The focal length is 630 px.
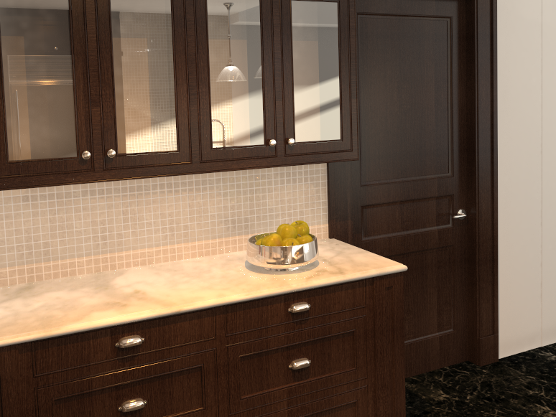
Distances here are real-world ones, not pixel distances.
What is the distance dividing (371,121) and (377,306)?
1128mm

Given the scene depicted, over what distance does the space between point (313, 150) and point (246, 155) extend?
0.33m

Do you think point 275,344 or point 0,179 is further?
point 275,344

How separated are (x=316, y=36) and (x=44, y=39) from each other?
1138mm

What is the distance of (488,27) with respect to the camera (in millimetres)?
3562

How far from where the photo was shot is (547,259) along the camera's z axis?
4033 millimetres

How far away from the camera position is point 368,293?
272 cm

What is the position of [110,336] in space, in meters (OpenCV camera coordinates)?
(-0.58, 0.44, 2.27)

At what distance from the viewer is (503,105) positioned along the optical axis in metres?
3.71

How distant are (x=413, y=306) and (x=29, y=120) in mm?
2372

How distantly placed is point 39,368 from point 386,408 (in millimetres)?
1457

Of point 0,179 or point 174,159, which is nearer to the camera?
point 0,179

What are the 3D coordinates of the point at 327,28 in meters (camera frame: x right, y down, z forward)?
(0.22, -0.81, 2.80)

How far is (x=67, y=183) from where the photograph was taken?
95.5 inches

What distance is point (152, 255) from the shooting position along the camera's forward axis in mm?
2918

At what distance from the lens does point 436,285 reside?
3.79 meters

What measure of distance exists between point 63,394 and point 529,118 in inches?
118

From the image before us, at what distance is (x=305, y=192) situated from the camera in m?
3.21

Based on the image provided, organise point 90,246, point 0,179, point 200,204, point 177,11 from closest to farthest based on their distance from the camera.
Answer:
point 0,179
point 177,11
point 90,246
point 200,204

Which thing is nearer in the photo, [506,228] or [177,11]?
[177,11]

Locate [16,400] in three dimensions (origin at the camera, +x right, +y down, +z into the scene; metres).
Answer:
(-0.84, 0.62, 2.17)

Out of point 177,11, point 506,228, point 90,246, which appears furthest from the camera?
point 506,228

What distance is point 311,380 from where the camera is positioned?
2659 millimetres
